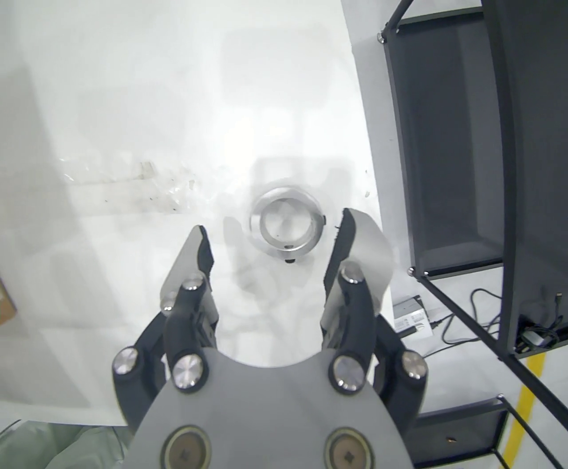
estimated 3D distance, the spot at (262, 227) to the spot at (176, 37): 13.3 centimetres
farther item, the spot at (394, 191) vs the spot at (262, 227): the spot at (394, 191)
farther object (the spot at (475, 86) | the spot at (176, 37)): the spot at (475, 86)
the spot at (268, 163) camera distance: 14.6 centimetres
straight-line distance the spot at (360, 254) to the spot at (250, 131): 10.7 centimetres
the spot at (250, 131) camera distance: 14.1 centimetres
range to the spot at (360, 254): 8.4 centimetres
